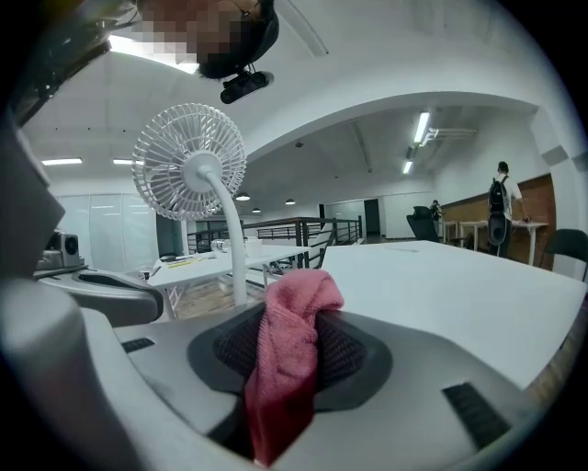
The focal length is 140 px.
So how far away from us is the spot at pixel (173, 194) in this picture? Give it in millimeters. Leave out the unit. 125
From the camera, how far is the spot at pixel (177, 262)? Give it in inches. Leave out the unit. 21.1
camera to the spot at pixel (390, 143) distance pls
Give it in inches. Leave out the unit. 130.5
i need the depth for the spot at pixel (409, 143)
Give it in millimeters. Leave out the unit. 3064
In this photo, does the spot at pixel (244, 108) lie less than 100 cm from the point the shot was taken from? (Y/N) N
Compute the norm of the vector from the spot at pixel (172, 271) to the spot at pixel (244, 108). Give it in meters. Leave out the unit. 3.036
